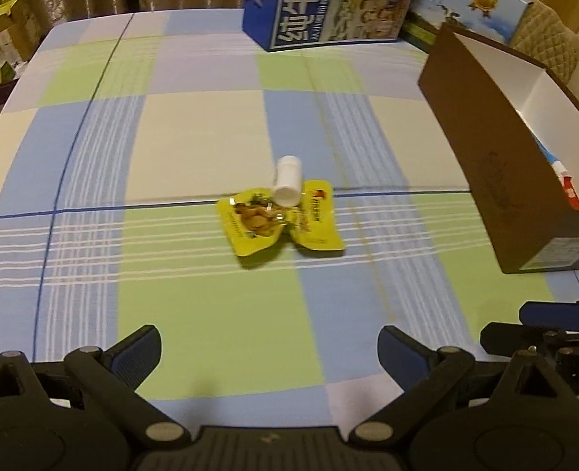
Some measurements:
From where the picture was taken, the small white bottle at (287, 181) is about 31.1 centimeters away.
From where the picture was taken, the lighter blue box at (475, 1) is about 46.4 centimeters away.
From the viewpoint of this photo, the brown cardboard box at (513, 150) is 31.6 centimeters away.
